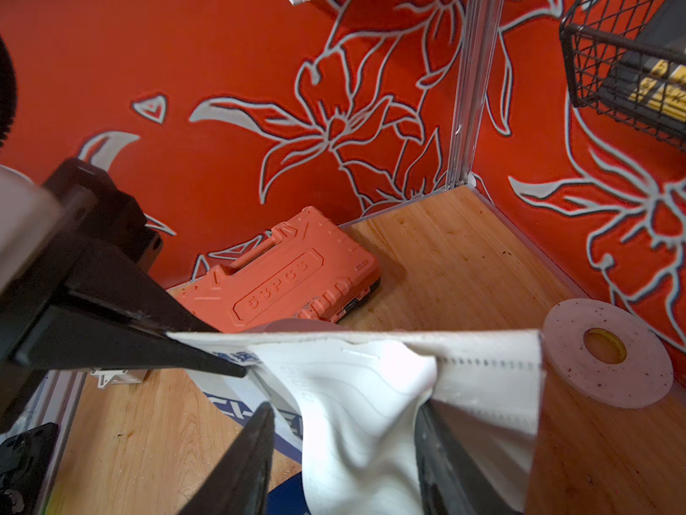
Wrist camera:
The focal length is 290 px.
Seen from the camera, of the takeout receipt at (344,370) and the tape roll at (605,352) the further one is the tape roll.
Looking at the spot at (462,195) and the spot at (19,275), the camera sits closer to the spot at (19,275).
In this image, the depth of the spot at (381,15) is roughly 39 cm.
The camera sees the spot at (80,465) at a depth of 37 cm.
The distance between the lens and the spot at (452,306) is 41 cm.
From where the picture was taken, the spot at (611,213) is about 35 cm away.
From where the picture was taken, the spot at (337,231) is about 47 cm away.
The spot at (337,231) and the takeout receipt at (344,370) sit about 38 cm from each other.
